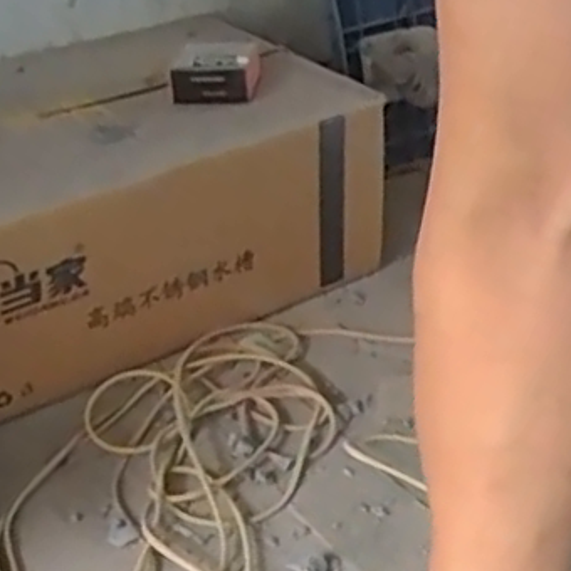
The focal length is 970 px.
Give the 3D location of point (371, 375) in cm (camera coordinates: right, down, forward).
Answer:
(10.8, 11.3, 121.2)

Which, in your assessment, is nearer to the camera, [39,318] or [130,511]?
[130,511]

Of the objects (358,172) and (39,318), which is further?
(358,172)

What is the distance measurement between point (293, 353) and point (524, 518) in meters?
0.834

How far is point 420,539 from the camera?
3.180ft

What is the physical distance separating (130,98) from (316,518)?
0.680 m

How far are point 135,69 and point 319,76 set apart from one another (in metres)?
0.285

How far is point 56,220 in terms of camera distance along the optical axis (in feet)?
3.636

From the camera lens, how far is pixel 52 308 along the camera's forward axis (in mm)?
1138

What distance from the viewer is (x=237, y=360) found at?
1247 mm

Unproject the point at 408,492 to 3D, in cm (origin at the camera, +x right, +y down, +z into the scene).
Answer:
(13.2, 22.2, 102.6)

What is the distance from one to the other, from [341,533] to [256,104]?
618 millimetres

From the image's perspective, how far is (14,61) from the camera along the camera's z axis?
152.0 cm

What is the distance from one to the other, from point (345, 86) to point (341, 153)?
0.087 m

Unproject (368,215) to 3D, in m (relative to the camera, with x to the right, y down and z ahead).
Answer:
(0.118, -0.097, 1.395)

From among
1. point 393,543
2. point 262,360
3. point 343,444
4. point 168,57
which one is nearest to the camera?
point 393,543

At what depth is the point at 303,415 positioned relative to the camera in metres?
1.152

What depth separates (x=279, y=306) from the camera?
1.366m

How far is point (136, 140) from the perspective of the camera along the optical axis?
131.8 cm

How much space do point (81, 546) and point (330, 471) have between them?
0.920ft

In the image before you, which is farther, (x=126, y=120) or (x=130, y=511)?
(x=126, y=120)

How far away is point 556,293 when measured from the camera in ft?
1.331

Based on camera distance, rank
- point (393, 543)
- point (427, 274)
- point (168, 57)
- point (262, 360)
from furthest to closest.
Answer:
point (168, 57) > point (262, 360) > point (393, 543) > point (427, 274)
